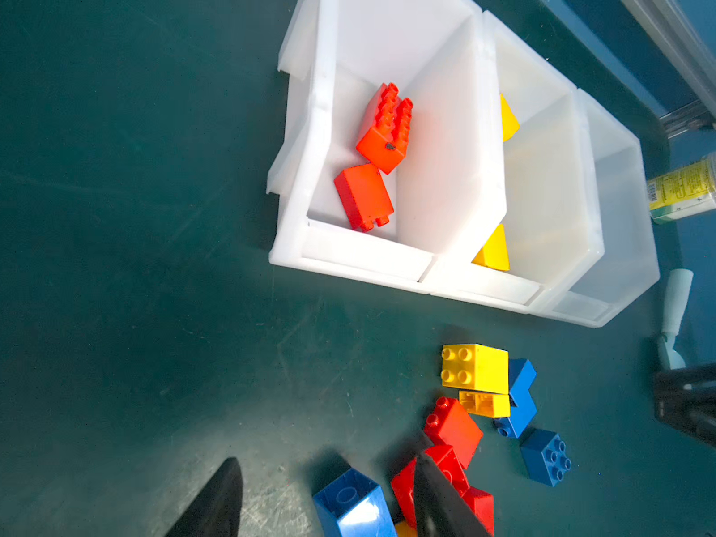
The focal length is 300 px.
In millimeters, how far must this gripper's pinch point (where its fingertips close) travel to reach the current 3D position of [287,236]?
101

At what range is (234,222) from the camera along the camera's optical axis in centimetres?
18.1

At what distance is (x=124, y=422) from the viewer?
0.132 m

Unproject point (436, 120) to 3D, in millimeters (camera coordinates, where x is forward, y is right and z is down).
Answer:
(232, 55, -99)

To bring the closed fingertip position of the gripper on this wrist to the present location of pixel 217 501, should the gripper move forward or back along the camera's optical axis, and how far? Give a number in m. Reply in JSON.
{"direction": "back", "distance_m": 0.023}

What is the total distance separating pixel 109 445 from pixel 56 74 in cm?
17.9

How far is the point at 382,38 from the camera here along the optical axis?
23.5 cm

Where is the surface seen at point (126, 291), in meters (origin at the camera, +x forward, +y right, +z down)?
(0.143, -0.120, 0.011)

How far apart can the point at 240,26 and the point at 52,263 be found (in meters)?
0.185

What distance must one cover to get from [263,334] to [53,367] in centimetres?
9.9

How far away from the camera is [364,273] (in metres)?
0.192

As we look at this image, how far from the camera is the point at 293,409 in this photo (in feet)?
0.586

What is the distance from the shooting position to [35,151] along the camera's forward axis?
0.135 meters

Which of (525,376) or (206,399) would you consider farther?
(525,376)

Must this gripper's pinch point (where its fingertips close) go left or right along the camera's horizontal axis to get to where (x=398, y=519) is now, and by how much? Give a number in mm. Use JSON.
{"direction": "right", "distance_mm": 38}

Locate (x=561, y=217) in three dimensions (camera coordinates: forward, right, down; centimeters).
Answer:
(26.7, 16.3, -3.7)

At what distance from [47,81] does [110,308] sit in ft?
0.374

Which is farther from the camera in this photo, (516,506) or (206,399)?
(516,506)

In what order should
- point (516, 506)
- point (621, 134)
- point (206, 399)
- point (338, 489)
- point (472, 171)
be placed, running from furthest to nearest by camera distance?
point (621, 134)
point (516, 506)
point (472, 171)
point (338, 489)
point (206, 399)

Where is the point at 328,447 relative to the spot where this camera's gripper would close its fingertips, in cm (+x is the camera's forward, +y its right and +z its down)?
(9.6, -0.9, 5.1)

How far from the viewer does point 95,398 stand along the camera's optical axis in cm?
12.8

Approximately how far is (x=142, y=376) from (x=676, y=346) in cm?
71.3

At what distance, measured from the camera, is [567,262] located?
0.846ft

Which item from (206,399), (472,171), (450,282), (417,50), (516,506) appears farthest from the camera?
(516,506)

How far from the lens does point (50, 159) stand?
13.7 centimetres

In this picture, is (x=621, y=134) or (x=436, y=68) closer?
(x=436, y=68)

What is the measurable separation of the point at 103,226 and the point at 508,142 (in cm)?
34.2
